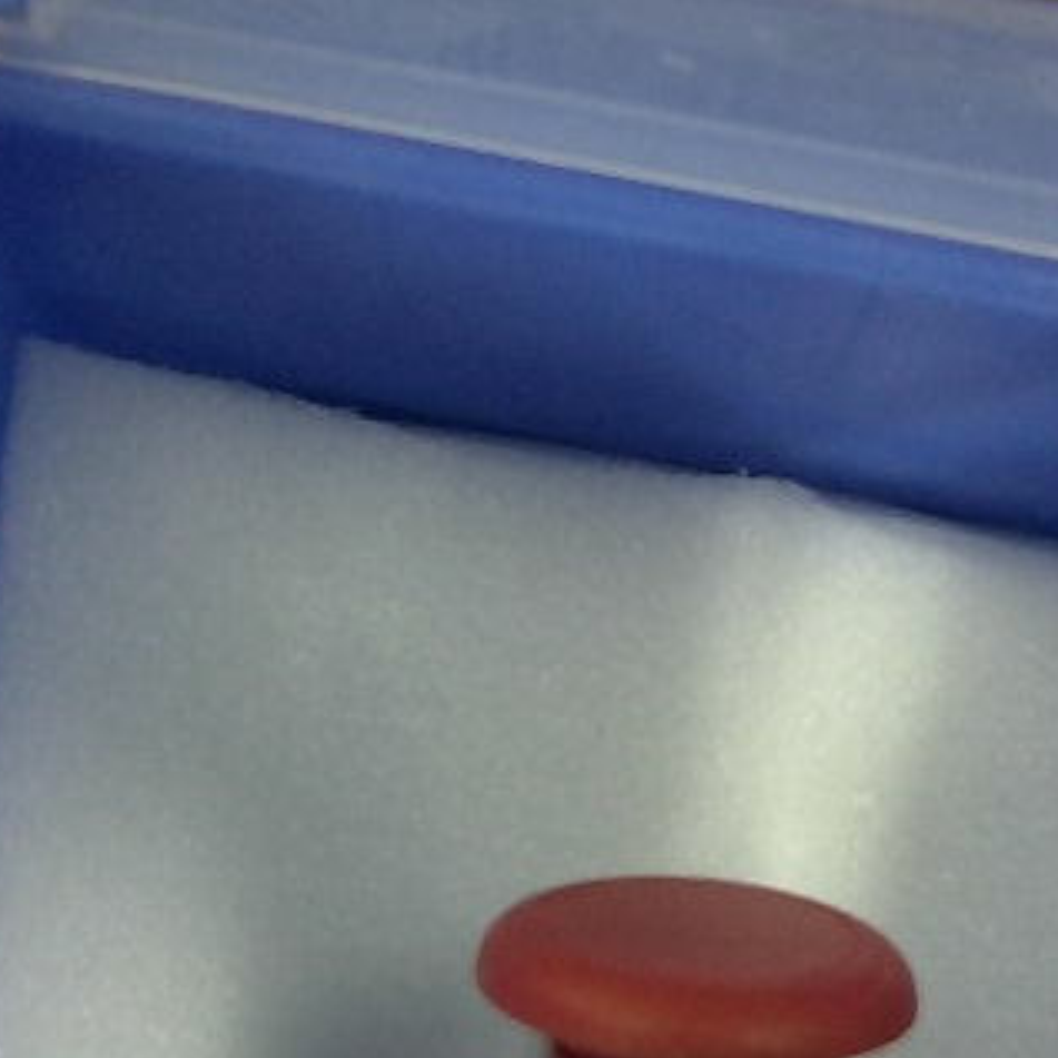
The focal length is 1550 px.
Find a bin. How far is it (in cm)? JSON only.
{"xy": [559, 178], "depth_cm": 13.3}
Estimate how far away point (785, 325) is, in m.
0.146
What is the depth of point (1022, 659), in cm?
17.5
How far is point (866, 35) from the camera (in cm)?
14.4
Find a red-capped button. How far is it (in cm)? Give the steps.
Location: (692, 996)
Edge pixels: (488, 996), (916, 996)
Apparent span = 916 − 488 = 428 px
Physical span ≈ 4.0 cm
Depth = focal length × physical span ÷ apparent span = 1550 × 4.0 ÷ 428 = 14.5 cm
